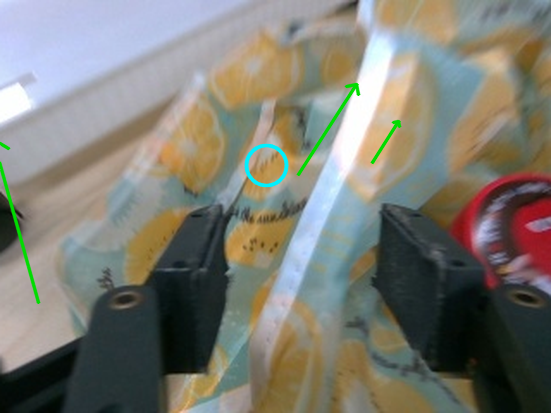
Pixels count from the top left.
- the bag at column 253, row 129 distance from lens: 7.0 in
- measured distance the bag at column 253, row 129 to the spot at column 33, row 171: 4.1 in
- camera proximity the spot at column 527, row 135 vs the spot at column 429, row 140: The spot at column 429, row 140
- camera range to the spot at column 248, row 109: 7.1 in
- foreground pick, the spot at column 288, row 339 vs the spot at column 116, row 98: The spot at column 288, row 339
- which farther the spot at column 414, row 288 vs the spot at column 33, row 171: The spot at column 33, row 171
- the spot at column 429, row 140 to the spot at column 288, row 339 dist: 3.2 in
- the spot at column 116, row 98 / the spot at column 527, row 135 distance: 7.9 in
